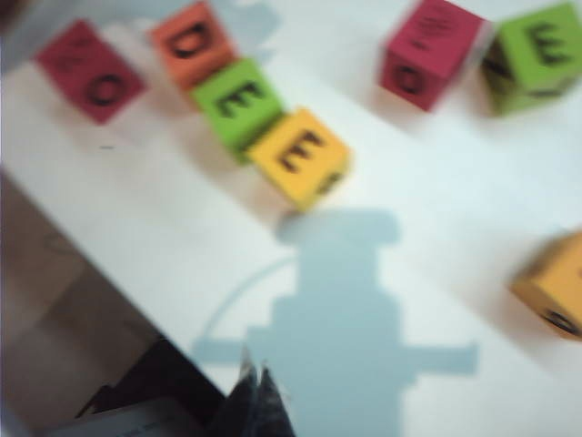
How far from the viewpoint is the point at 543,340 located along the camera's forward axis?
27.5 centimetres

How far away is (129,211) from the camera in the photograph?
336mm

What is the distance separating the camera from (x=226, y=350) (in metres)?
0.30

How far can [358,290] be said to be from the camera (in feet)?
0.98

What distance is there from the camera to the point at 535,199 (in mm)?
295

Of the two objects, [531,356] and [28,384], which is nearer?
[531,356]

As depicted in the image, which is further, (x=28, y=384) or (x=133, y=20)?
(x=28, y=384)

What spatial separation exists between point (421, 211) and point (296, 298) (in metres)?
0.11

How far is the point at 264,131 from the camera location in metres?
0.30

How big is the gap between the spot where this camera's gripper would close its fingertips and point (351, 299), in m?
0.21

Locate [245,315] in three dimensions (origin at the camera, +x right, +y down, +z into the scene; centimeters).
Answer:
(-3.8, 7.2, 30.5)

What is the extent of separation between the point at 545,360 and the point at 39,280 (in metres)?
1.26

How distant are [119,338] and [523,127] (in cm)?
109.2

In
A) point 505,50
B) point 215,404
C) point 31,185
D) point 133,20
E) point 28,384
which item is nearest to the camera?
point 505,50

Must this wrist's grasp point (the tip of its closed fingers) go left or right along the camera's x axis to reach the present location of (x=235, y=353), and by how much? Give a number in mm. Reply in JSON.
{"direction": "left", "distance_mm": 35}

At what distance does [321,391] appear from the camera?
11.27 inches

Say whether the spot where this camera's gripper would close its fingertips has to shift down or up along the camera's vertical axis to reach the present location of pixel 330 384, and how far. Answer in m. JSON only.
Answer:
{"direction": "down", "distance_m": 0.078}

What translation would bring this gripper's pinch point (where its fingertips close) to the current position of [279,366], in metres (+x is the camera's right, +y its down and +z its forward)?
(-0.003, 0.068, 0.198)

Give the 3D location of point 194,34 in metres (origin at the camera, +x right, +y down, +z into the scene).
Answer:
(-0.074, -0.133, 0.303)

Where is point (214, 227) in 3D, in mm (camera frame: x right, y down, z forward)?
(-64, 8, 323)

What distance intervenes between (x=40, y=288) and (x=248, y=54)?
1110 mm

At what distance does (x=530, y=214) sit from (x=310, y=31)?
224mm

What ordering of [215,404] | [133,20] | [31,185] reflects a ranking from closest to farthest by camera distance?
[31,185]
[133,20]
[215,404]

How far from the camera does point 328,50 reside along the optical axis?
0.34m

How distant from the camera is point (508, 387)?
272 mm

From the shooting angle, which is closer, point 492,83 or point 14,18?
point 492,83

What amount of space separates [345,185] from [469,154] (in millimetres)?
94
